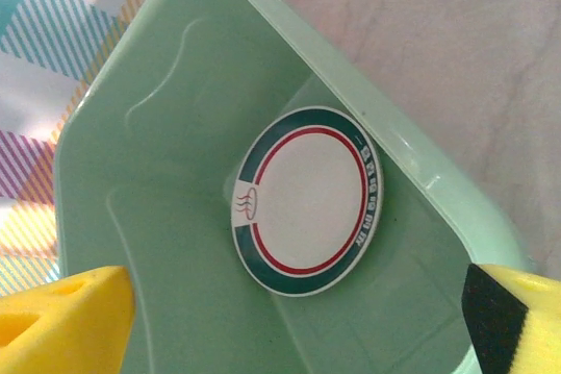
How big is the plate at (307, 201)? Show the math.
Physical span ≈ 17.7 cm
Edge pixels: (291, 295), (322, 108)
Span in the image = sqrt((322 - 291)^2 + (295 - 108)^2) = 190 px
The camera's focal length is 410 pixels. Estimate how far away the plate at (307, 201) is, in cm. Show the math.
Depth = focal length * physical span / span in the image = 410 * 17.7 / 190 = 38.2 cm
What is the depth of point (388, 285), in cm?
33.4
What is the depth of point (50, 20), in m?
0.434
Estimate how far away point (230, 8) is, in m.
0.363
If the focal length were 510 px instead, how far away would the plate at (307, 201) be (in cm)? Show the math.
Depth = focal length * physical span / span in the image = 510 * 17.7 / 190 = 47.5 cm
